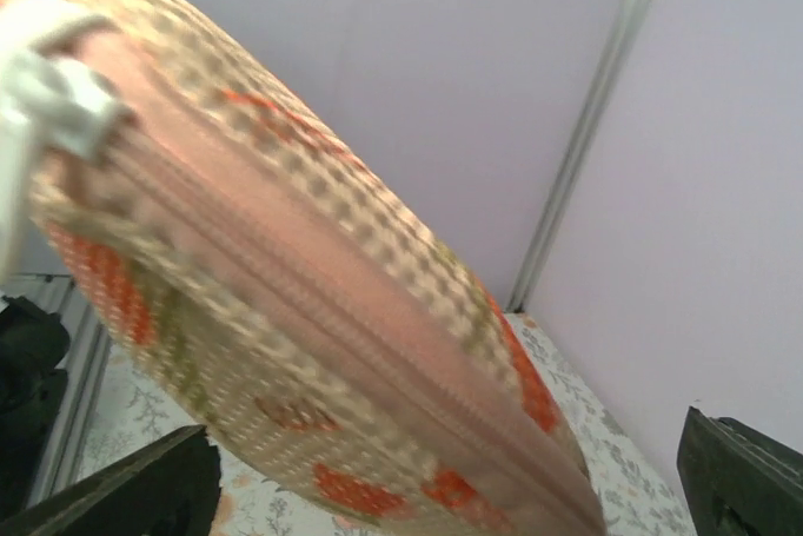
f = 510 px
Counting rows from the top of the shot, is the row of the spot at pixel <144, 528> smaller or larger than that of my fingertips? larger
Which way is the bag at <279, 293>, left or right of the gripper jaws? left
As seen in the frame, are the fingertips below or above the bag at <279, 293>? below
